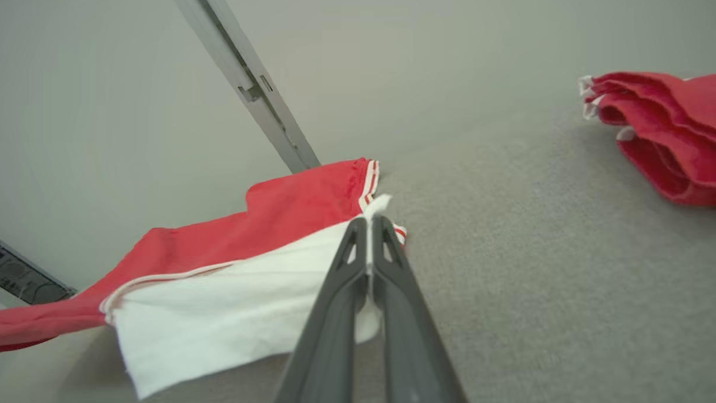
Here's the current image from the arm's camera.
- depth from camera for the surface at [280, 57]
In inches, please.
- 22.4 in
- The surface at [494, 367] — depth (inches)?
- 6.0 in
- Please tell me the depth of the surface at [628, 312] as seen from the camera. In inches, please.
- 5.7 in
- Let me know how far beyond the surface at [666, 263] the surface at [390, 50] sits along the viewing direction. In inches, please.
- 16.0 in
